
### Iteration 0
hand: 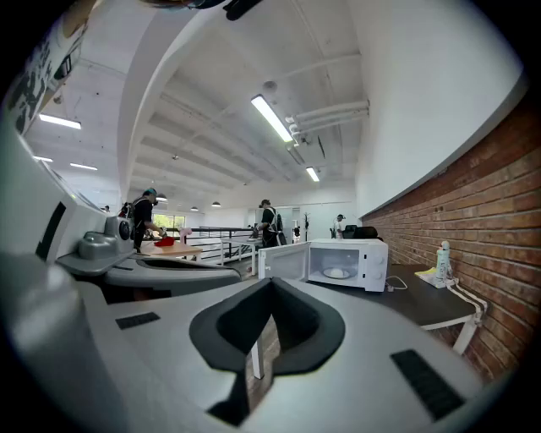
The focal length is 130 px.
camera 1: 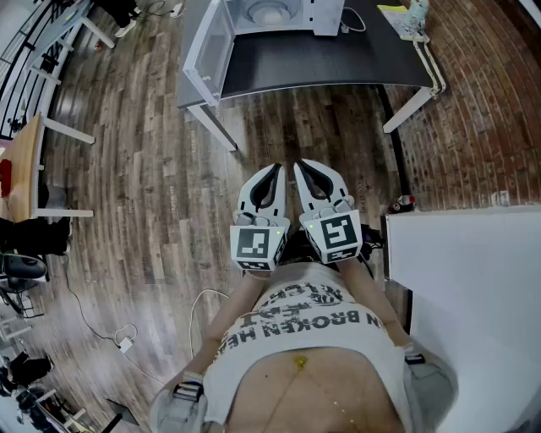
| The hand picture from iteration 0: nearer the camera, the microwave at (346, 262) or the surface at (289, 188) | microwave at (346, 262) |

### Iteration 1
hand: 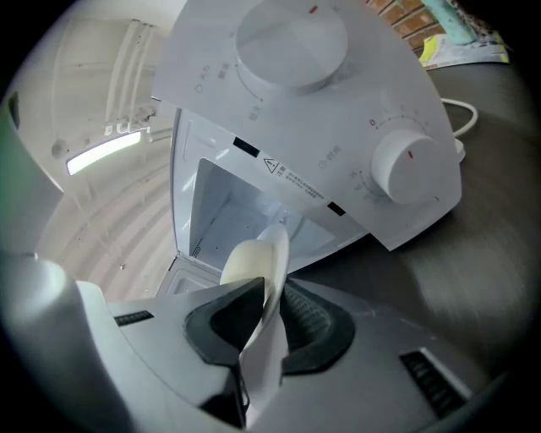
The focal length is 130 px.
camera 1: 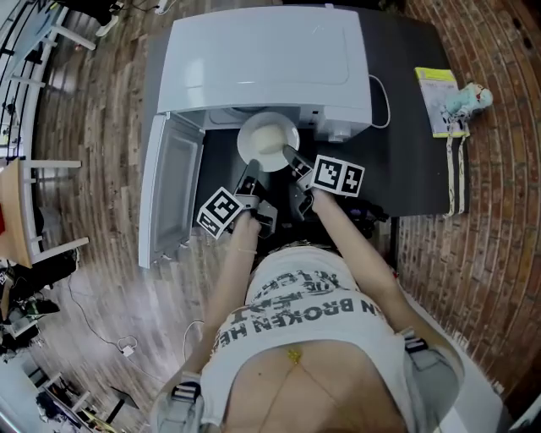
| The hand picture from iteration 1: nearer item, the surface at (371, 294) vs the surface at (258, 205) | surface at (371, 294) |
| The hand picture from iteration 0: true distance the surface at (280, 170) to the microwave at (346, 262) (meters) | 4.62 |
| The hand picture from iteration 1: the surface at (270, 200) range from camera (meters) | 0.48 |
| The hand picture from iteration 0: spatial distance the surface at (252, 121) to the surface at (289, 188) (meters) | 3.60 |
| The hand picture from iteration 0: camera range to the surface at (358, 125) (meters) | 2.02 |
